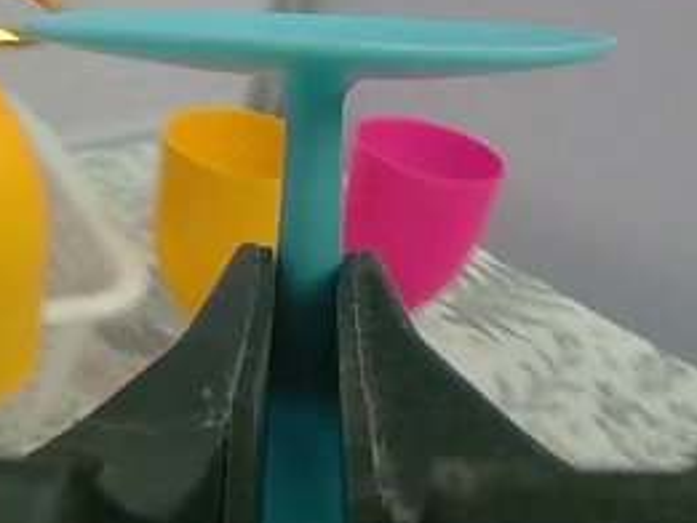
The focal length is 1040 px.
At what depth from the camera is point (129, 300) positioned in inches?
18.54

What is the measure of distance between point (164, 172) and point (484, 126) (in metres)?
0.450

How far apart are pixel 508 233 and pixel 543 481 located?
869 millimetres

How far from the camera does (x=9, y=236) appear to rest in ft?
1.036

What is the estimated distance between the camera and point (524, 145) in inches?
34.13

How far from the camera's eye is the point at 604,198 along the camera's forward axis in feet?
2.735

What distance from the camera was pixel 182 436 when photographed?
8.6 centimetres

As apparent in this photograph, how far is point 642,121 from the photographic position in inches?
31.41

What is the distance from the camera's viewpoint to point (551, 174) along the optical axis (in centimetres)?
85.8

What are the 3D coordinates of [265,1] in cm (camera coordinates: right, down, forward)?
(-7.9, -24.9, 97.0)

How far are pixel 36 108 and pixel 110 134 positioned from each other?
0.284 ft

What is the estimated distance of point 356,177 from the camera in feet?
1.791

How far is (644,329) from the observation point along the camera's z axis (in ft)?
2.748

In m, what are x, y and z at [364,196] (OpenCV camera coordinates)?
(0.008, -0.035, 0.540)

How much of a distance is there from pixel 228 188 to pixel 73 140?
43.3 centimetres

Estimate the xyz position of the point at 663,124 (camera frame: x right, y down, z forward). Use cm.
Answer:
(23.9, -10.5, 78.8)
